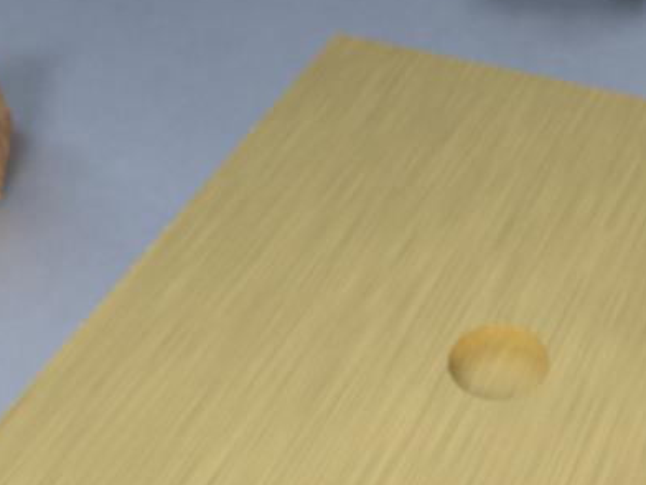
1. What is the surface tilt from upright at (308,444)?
around 90°
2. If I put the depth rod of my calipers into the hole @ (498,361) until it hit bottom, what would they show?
around 0.007 meters
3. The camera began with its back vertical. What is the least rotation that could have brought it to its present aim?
around 43°
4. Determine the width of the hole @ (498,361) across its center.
around 0.025 meters
